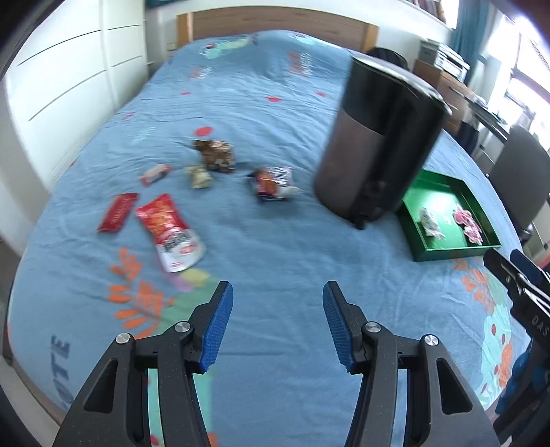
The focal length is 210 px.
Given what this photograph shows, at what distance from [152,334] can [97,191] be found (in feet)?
1.117

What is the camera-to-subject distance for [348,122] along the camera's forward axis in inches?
9.06

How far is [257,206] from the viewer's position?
0.315 meters

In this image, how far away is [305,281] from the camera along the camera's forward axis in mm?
253

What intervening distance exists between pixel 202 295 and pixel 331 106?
67.7 cm

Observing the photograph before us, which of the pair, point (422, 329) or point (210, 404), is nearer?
point (210, 404)

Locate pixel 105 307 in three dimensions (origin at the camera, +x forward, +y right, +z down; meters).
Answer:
(0.203, -0.231, 0.102)

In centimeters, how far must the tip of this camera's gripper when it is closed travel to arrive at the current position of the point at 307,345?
12.4

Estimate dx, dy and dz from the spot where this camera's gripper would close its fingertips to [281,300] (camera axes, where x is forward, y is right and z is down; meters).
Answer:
(0.107, 0.007, 0.044)

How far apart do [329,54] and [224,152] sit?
3.230 ft

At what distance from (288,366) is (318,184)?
273mm

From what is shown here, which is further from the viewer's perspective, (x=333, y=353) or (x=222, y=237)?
(x=222, y=237)

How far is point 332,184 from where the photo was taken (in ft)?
1.016

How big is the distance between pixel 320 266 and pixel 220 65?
118.0 centimetres

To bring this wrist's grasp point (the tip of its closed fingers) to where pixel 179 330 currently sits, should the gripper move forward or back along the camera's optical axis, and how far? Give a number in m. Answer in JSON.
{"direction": "back", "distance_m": 0.059}

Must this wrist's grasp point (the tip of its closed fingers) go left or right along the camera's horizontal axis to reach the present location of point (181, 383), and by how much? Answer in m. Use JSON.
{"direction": "left", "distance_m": 0.028}

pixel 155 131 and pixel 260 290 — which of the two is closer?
pixel 260 290

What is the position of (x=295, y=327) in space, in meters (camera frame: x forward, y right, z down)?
(0.220, 0.022, 0.107)

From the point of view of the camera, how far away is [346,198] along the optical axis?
0.303 m

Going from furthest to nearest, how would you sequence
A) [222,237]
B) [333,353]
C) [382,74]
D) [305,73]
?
[305,73] > [222,237] > [333,353] > [382,74]

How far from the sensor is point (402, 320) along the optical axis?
22.3cm

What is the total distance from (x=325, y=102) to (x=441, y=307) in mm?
685

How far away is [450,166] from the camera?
1.563ft

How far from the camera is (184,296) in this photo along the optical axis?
23.2 cm

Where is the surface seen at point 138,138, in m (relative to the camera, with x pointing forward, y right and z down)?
(0.439, -0.369, -0.252)

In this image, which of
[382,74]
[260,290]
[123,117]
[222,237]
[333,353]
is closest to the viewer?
[382,74]

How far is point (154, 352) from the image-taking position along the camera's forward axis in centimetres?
6.1
